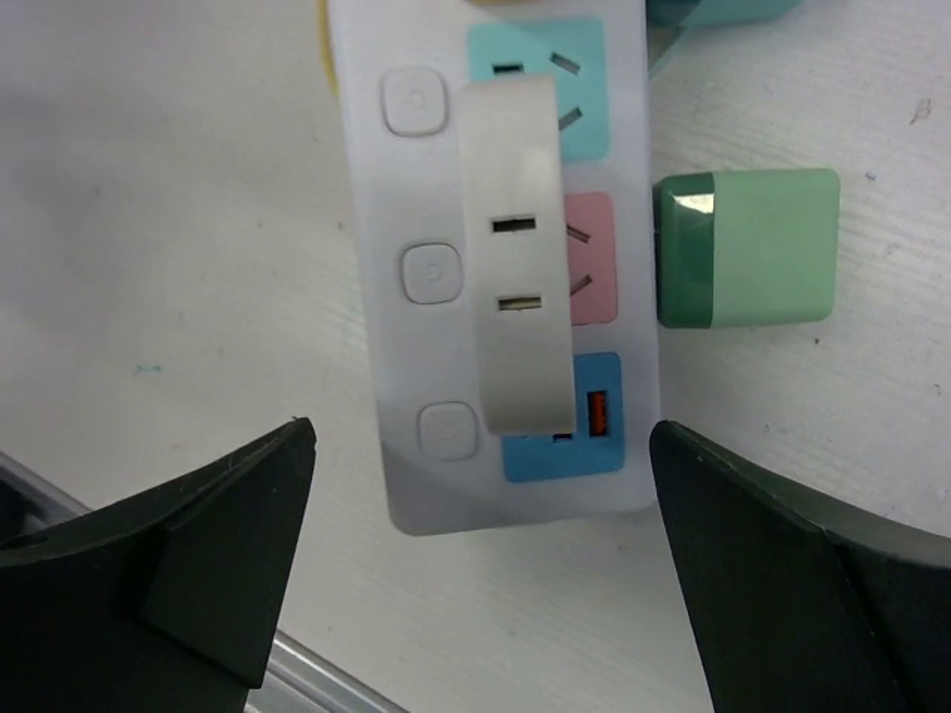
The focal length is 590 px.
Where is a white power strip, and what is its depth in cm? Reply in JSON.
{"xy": [407, 55], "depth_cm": 14.0}
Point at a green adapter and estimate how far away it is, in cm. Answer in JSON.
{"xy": [748, 238], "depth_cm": 14.9}
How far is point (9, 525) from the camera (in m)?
0.290
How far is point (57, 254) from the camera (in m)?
0.265
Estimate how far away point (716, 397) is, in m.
0.186
